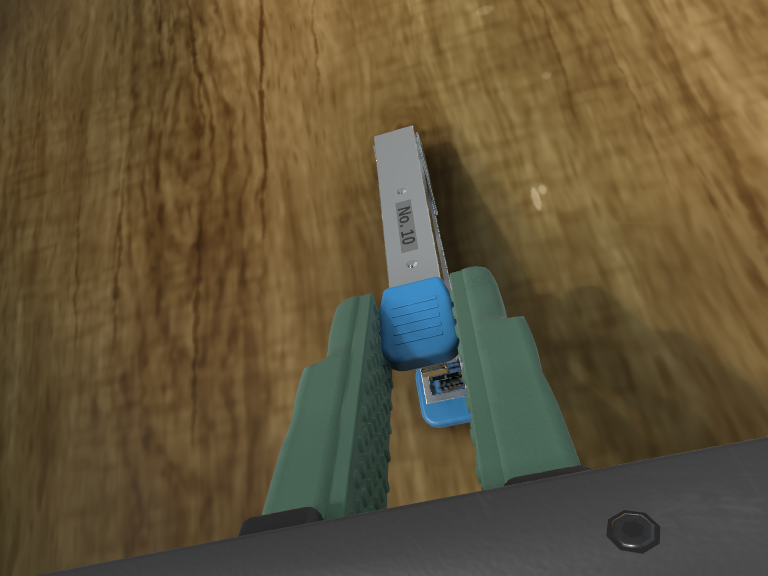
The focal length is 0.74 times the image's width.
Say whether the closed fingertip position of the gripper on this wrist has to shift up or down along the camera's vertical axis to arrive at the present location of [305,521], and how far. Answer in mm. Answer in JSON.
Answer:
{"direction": "down", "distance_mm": 26}

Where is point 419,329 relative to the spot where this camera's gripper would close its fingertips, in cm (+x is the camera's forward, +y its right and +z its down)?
(-1.4, -0.1, 0.3)

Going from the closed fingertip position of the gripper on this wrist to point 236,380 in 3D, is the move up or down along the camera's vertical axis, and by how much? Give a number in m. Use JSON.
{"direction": "down", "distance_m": 0.026}

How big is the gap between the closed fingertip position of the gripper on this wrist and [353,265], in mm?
62

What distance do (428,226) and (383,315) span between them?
3.7cm

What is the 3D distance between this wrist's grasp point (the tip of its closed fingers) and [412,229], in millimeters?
30

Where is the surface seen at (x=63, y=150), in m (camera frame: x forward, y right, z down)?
(0.267, -0.150, -0.064)

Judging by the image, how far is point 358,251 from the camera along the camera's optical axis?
8.27 inches

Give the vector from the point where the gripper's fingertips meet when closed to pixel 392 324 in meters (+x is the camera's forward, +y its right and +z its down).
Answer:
(-0.011, -0.008, 0.002)

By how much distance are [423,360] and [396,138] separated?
0.10 meters

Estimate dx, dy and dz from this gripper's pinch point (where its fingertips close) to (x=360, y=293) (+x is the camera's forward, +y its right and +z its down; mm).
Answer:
(52, -18, -5)

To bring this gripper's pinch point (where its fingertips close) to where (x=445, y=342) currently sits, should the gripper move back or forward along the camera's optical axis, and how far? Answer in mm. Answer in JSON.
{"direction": "back", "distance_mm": 18}

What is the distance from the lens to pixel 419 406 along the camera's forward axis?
184mm

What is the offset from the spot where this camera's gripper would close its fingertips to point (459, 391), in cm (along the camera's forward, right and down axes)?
(2.2, 1.3, 2.5)

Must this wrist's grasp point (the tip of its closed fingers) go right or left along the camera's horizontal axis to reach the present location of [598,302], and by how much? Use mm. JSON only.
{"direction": "right", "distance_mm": 59}

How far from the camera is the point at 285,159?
234mm

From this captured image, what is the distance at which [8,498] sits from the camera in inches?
8.20

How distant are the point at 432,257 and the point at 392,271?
12mm

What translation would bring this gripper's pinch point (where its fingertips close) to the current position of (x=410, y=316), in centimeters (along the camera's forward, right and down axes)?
(-1.0, -0.3, 0.0)

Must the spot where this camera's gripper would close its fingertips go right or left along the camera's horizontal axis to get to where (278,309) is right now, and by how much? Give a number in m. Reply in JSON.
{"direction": "left", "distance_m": 0.048}
